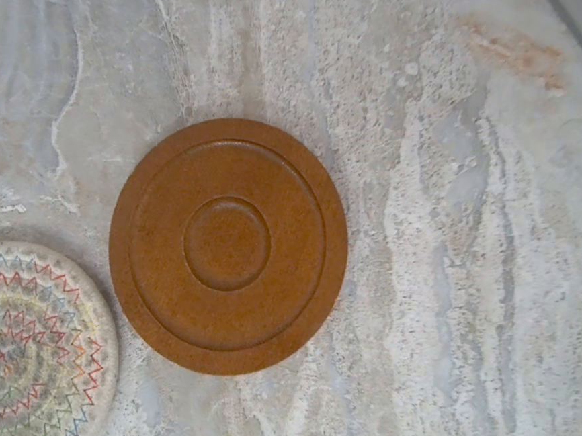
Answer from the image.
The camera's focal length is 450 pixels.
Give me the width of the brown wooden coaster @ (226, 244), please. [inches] 4.3 inches.
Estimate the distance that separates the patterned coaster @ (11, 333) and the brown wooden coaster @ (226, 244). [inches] 4.3 inches.
